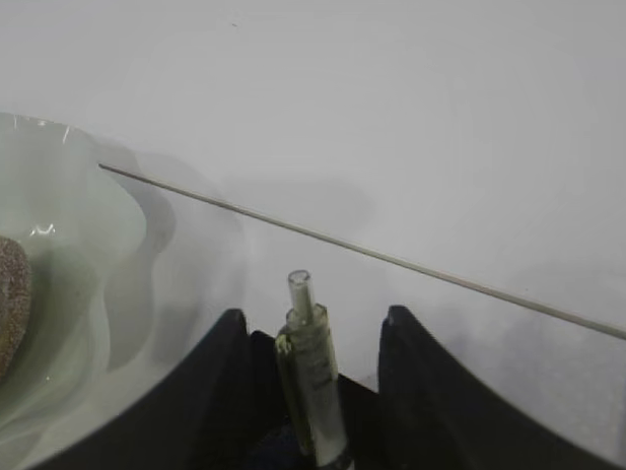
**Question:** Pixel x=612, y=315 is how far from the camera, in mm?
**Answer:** 260mm

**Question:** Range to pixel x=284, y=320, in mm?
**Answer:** 268mm

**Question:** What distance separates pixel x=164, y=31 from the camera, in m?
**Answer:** 0.411m

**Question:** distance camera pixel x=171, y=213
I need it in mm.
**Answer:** 311mm

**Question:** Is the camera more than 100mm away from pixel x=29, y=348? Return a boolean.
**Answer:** True

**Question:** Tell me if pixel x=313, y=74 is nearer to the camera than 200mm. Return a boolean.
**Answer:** False

